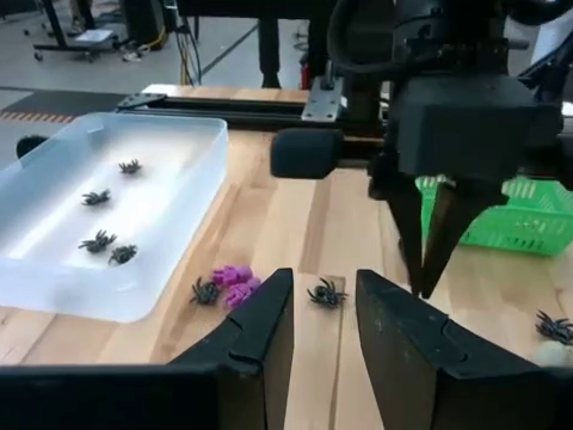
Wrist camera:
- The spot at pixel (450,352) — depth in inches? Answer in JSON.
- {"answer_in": 2.4}
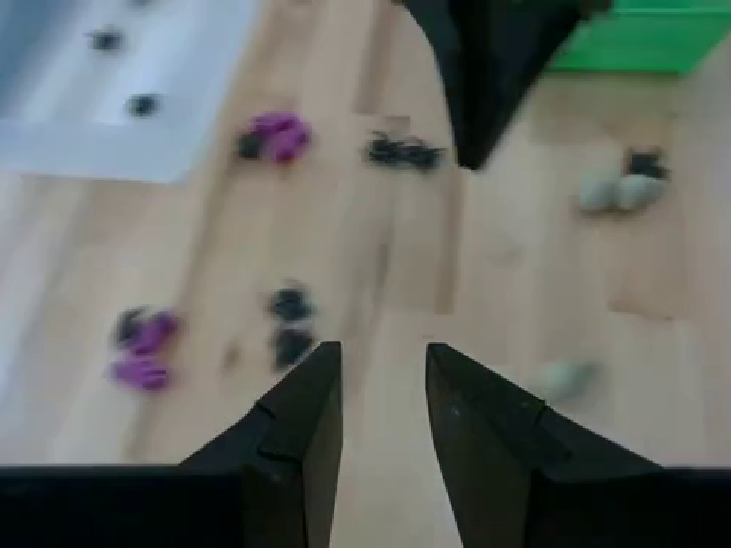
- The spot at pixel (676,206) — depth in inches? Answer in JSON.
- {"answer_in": 12.4}
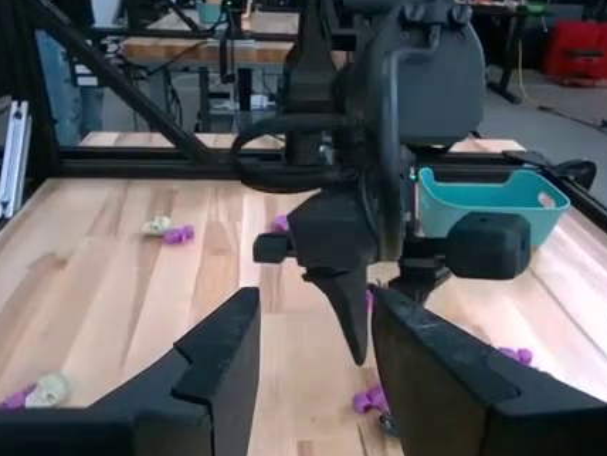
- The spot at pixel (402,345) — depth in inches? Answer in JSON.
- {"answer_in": 3.5}
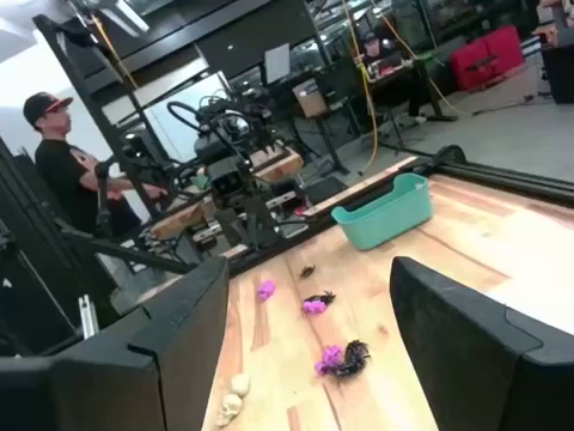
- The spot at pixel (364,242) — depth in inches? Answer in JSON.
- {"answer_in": 24.0}
